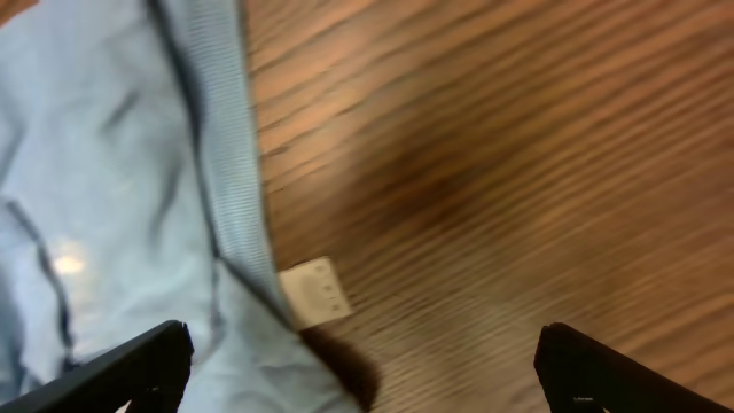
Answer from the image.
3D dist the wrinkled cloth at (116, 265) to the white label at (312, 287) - 3 inches
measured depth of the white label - 6 inches
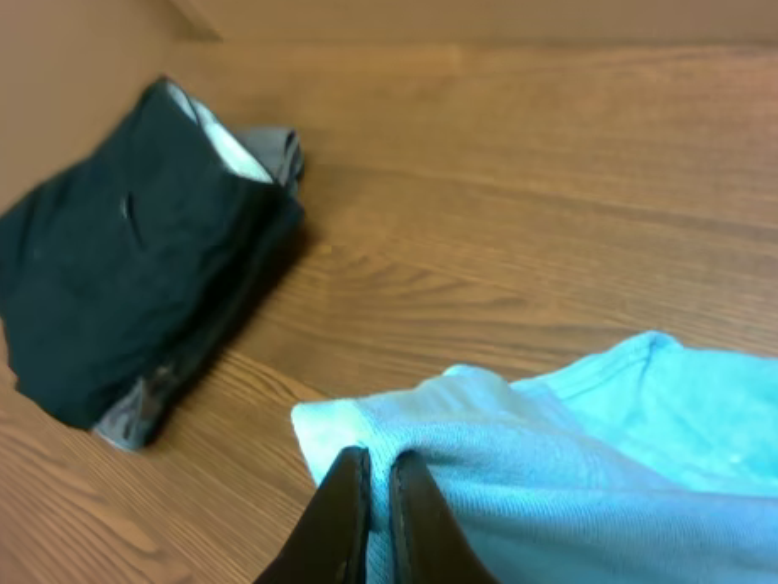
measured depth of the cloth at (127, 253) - 18 inches
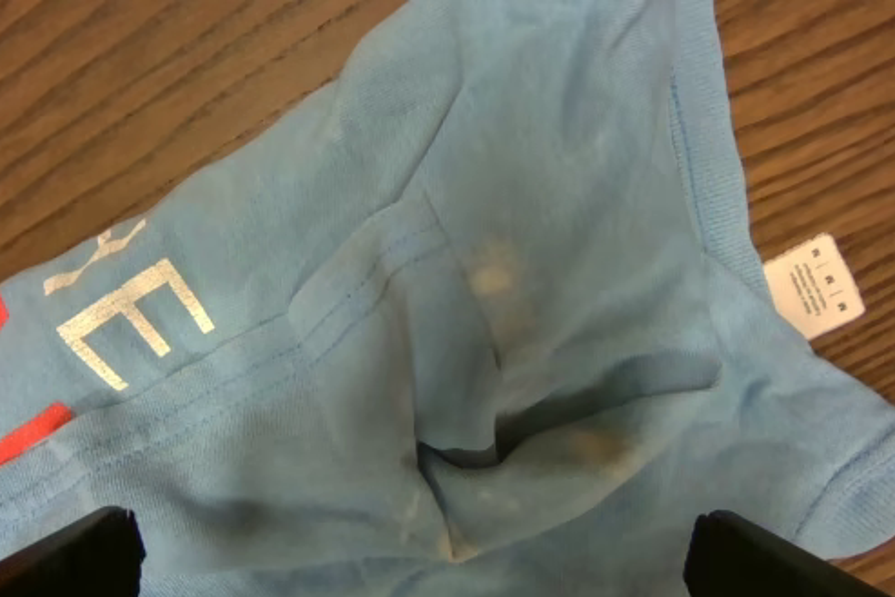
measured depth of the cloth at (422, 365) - 6 inches
